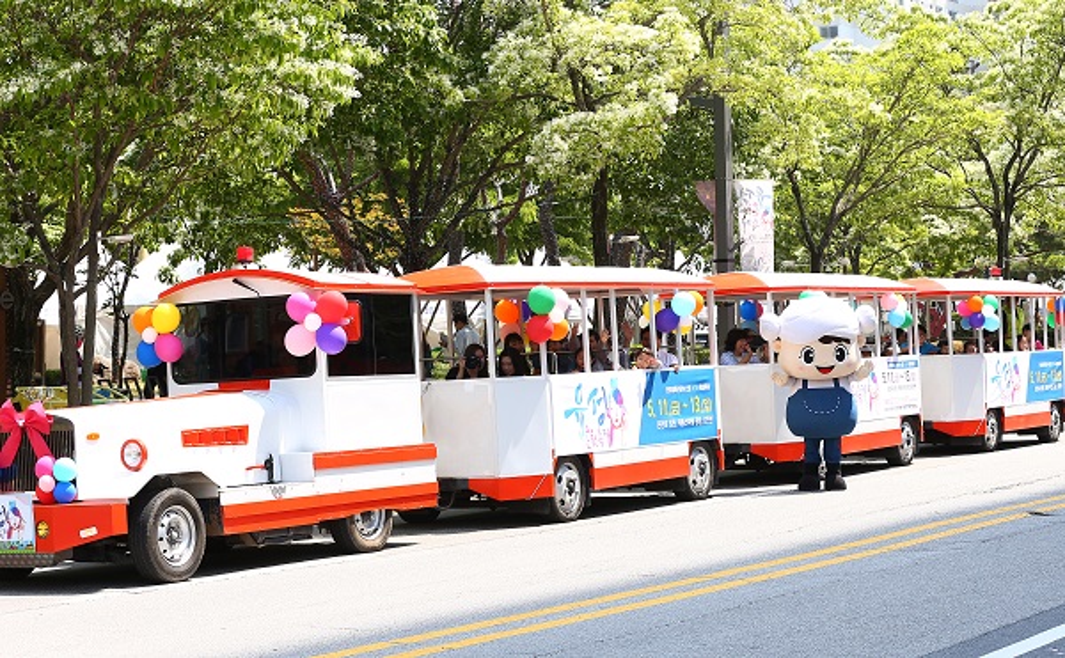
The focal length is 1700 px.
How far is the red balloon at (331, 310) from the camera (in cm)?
1450.0
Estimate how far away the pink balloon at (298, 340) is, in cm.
1458.6
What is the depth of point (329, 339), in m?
14.59
